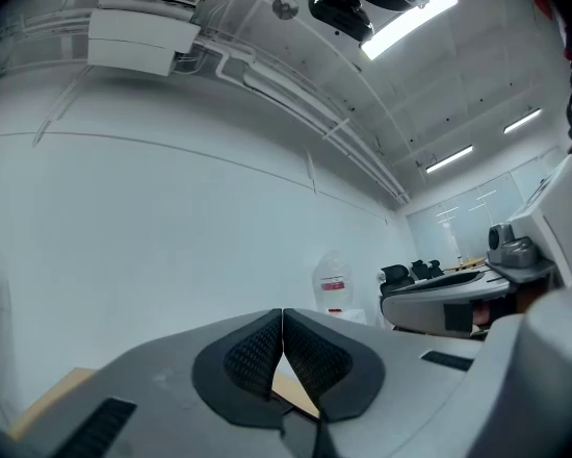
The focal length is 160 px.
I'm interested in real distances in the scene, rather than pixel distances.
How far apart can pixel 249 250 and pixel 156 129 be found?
1.15 metres

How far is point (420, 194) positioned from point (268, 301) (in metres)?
4.98

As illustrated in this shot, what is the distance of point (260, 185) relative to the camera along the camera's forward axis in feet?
4.25

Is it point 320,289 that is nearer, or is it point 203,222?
point 203,222

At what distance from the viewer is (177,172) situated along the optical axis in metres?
0.88

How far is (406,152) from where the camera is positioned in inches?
125.15

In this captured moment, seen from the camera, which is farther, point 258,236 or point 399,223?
point 399,223

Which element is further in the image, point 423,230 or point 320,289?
point 423,230

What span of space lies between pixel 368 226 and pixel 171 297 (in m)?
2.69

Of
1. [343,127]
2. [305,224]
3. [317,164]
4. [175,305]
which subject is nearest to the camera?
[175,305]

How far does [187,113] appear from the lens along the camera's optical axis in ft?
3.46

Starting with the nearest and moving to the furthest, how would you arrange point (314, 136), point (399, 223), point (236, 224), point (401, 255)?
1. point (236, 224)
2. point (314, 136)
3. point (401, 255)
4. point (399, 223)

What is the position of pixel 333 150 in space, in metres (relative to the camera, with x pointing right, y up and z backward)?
(0.879, 1.453, -2.695)

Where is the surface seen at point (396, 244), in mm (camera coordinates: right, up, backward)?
(2662, -349, -3356)

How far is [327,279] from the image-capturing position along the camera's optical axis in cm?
119.2

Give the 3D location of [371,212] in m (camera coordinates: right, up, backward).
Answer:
(1.635, 0.312, -2.804)

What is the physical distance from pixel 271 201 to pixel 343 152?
141.8 centimetres

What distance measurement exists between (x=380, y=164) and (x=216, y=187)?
254.2 centimetres

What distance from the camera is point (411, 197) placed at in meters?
3.89

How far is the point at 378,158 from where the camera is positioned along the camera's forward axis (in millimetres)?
2184

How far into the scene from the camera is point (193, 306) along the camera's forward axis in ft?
2.32

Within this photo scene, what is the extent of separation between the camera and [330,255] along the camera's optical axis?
1262 mm

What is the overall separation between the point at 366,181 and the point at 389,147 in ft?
3.62
